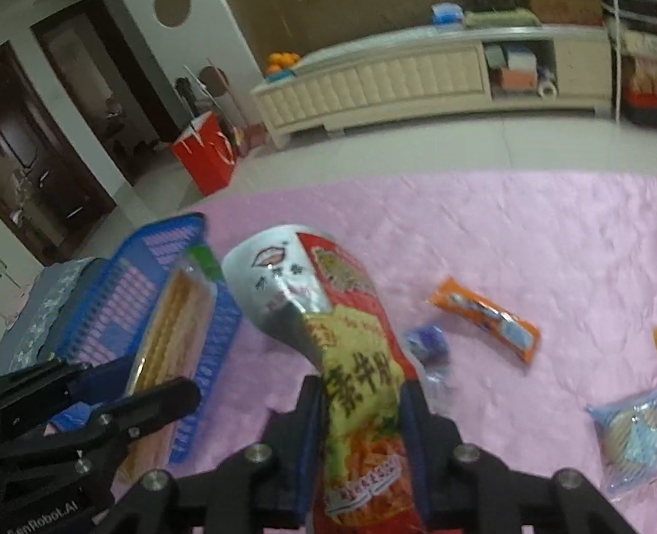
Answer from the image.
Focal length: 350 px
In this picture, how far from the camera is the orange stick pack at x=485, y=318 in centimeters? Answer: 27.7 cm
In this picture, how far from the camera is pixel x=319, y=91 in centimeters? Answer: 153.5 cm
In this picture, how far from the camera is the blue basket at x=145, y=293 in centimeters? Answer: 43.1 cm
